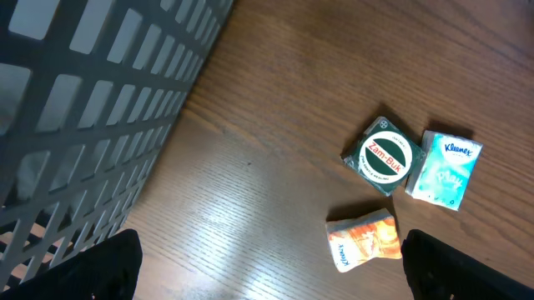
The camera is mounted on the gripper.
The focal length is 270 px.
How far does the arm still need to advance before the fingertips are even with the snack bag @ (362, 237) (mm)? 148
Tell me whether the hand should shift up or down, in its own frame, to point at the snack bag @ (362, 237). down
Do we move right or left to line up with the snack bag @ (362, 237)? right
